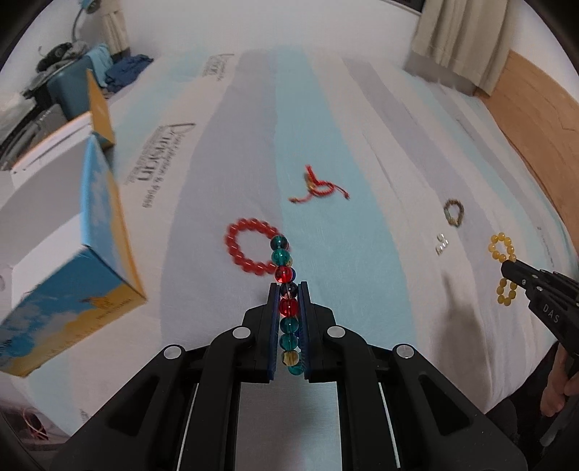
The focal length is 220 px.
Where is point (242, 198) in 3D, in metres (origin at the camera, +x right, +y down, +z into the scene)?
(-0.063, -0.055, 0.303)

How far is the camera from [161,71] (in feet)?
2.03

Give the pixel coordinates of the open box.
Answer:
(72, 224)

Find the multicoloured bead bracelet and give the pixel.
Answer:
[283, 261]

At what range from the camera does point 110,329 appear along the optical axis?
0.599 ft

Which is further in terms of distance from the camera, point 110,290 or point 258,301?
point 258,301

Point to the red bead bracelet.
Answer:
(249,246)

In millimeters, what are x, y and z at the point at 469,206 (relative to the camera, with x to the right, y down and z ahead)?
(386, -67, 351)

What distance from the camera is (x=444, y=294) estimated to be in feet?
0.81

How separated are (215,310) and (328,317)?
0.539 feet

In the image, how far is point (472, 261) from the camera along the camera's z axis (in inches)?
10.97

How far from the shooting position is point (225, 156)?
1.166 feet

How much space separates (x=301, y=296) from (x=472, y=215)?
0.44 meters

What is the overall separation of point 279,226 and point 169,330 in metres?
0.18

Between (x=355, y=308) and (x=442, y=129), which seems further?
(x=442, y=129)

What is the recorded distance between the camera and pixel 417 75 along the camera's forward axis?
2.713 feet

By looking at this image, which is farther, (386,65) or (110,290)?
(386,65)

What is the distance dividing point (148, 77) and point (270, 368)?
1.05 meters

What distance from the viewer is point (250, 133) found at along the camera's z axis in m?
0.40

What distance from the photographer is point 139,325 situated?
194 millimetres
